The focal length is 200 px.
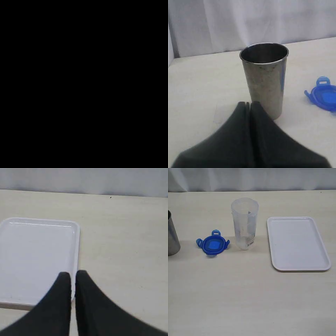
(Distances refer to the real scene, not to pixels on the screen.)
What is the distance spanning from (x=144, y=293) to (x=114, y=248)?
13.1 centimetres

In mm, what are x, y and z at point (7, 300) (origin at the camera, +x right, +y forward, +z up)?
(-125, 333, -79)

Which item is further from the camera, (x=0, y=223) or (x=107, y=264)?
(x=0, y=223)

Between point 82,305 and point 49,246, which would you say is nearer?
point 82,305

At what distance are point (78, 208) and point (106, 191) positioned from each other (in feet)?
0.545

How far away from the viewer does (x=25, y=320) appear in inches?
2.63

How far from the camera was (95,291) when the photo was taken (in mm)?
92

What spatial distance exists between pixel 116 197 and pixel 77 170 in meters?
0.166

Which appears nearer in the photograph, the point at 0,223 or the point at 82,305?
the point at 82,305

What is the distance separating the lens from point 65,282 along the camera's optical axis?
10.0 centimetres

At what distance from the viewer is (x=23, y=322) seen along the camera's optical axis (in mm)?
65

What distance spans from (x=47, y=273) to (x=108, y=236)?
19.9 centimetres

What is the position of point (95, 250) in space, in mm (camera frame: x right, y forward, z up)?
(26, 467, 4)

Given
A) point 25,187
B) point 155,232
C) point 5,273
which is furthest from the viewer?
point 25,187

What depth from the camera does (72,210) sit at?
0.619 m

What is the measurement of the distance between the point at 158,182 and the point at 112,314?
28.75 inches

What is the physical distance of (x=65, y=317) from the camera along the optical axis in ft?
0.235

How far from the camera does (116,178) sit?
2.307ft

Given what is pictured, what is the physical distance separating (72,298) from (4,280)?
285mm

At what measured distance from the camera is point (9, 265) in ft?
1.322

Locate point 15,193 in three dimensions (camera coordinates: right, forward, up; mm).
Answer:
(-243, 697, 208)

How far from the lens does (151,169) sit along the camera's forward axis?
0.685 m

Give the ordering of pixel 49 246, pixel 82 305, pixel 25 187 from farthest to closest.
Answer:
pixel 25 187, pixel 49 246, pixel 82 305
